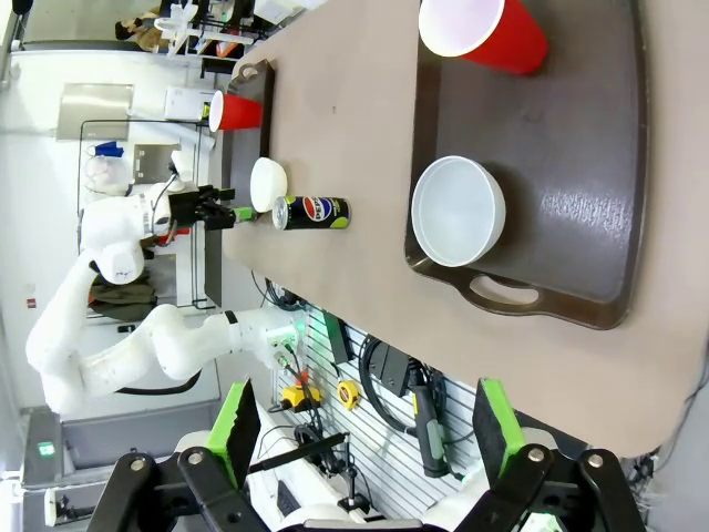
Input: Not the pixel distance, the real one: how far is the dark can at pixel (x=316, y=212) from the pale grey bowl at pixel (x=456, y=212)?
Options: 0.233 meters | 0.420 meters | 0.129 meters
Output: 0.233 meters
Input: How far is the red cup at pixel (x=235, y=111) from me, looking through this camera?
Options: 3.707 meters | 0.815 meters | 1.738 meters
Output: 0.815 meters
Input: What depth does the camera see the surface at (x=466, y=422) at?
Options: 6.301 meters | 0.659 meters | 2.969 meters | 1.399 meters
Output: 0.659 meters
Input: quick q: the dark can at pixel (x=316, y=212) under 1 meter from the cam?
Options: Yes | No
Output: Yes
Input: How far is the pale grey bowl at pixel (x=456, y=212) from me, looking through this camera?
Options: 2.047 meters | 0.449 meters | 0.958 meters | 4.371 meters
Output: 0.449 meters
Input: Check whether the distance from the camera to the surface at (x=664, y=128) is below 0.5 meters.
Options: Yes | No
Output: Yes
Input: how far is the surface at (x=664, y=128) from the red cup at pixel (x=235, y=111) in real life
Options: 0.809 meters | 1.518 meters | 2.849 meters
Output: 0.809 meters
